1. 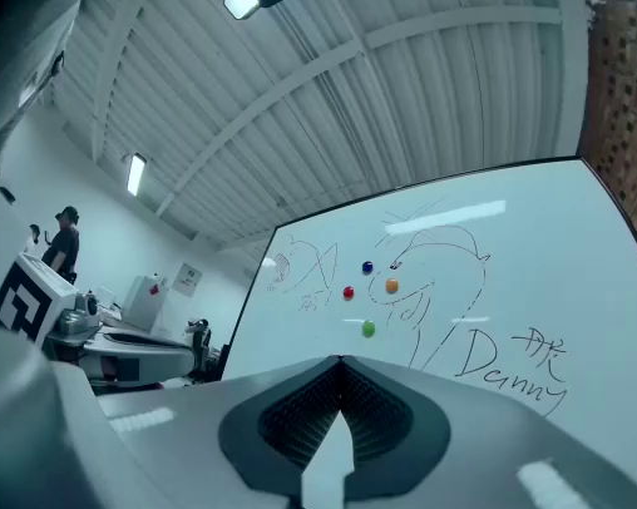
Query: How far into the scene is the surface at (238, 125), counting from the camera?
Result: approx. 164 cm
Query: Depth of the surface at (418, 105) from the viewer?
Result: approx. 114 cm
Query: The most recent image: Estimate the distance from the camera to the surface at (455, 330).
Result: approx. 28 cm
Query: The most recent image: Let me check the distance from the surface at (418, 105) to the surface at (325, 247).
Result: approx. 144 cm
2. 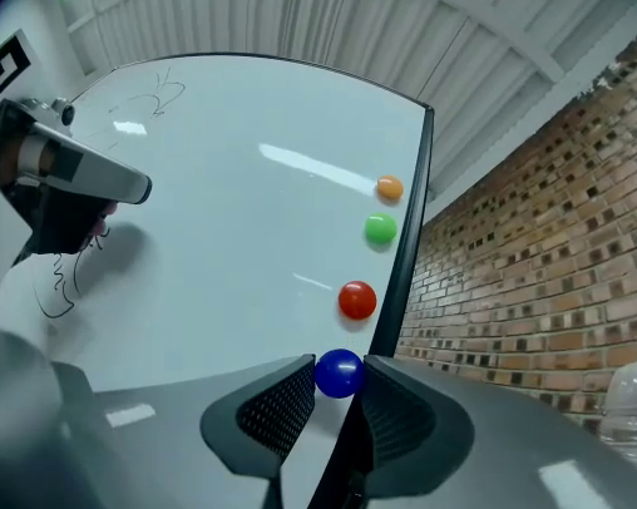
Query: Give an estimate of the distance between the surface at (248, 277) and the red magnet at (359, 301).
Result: approx. 8 cm
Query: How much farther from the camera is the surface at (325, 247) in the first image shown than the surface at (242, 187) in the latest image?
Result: 46 cm
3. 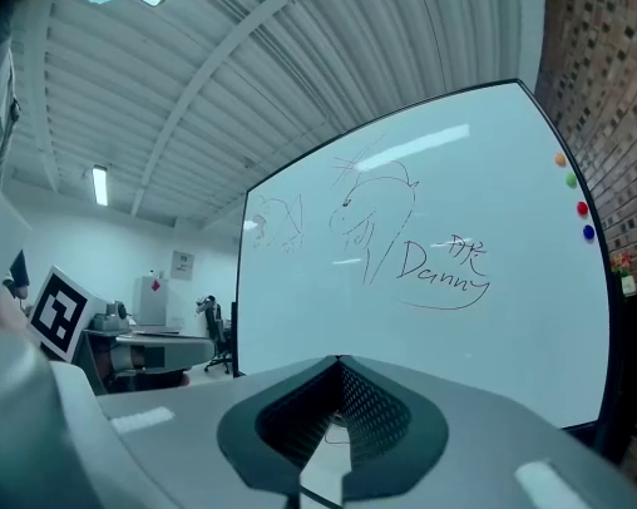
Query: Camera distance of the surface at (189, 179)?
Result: approx. 256 cm
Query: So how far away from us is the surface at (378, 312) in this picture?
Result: approx. 42 cm
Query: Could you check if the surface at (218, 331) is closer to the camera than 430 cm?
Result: yes
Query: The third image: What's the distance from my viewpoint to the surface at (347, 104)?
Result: approx. 154 cm
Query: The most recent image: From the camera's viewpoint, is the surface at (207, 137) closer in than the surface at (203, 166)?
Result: yes
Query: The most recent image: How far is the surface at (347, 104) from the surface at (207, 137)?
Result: approx. 156 cm
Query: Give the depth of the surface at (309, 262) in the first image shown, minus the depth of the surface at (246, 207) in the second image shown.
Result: 47 cm
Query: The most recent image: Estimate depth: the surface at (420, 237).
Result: approx. 39 cm
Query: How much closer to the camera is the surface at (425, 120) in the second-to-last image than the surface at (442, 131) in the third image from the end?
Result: 95 cm
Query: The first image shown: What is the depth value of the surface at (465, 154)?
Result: approx. 129 cm
